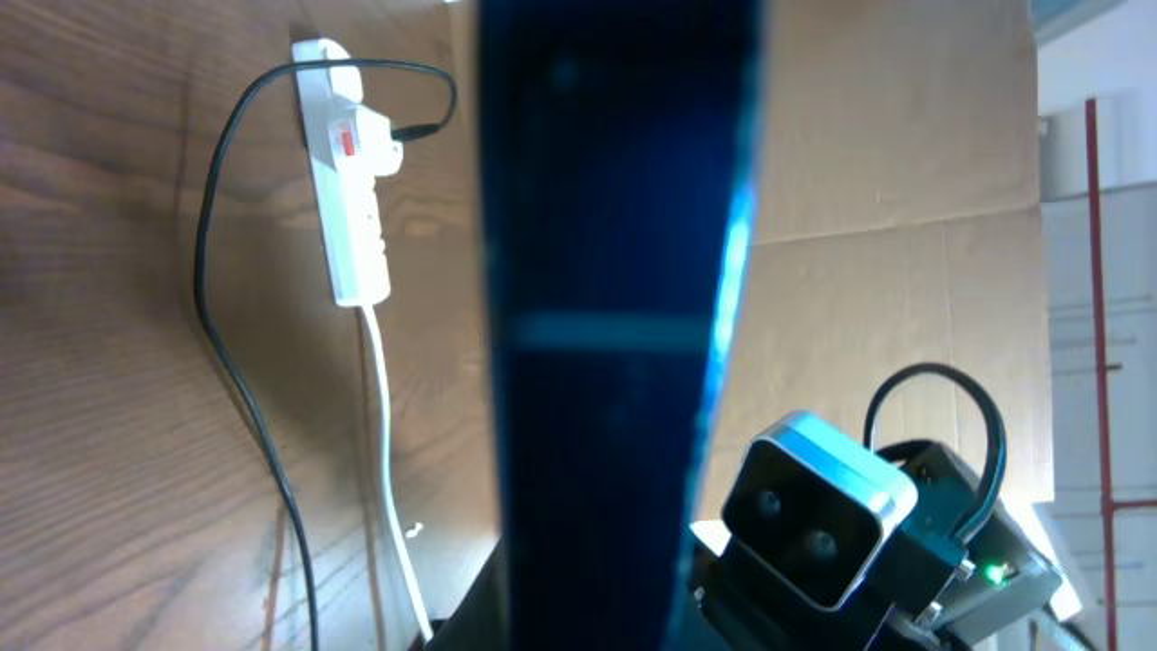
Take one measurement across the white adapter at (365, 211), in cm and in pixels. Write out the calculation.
Actual size: about 18.8 cm
Endpoints: (340, 67), (381, 299)
Apparent size = sqrt((381 - 340)^2 + (299 - 67)^2) = 236 px
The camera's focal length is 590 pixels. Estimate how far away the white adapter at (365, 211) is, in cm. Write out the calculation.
Depth = focal length * actual size / apparent size = 590 * 18.8 / 236 = 47.0 cm
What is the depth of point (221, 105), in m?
0.364
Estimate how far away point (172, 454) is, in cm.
30.1
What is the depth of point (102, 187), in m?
0.276
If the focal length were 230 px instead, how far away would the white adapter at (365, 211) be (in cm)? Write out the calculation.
Depth = focal length * actual size / apparent size = 230 * 18.8 / 236 = 18.3 cm
